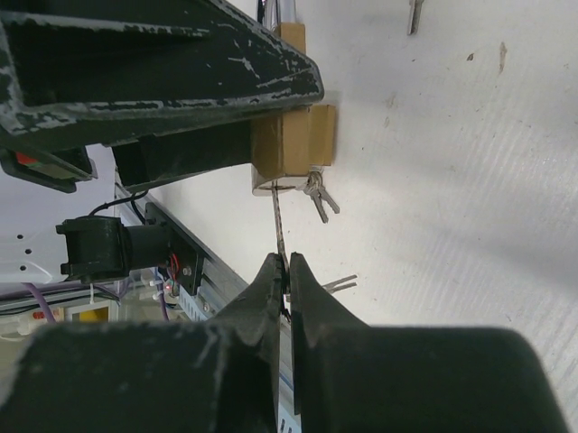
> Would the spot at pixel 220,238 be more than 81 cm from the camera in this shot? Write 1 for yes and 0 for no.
0
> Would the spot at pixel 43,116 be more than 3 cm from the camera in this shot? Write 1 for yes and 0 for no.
1
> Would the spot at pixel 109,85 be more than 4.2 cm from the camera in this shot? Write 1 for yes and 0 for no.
1
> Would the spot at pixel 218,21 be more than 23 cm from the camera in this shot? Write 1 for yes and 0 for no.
0
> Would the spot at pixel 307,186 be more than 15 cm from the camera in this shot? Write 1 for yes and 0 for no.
1
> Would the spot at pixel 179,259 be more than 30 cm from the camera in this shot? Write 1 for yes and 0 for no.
1
